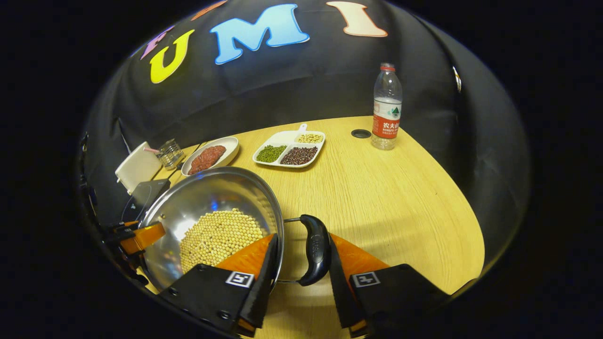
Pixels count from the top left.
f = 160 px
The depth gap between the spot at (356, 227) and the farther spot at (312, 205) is 47 mm.
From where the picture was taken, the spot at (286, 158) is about 332 mm away.
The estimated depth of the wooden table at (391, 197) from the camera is 214 mm.
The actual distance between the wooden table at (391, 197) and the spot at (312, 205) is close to 130 mm.
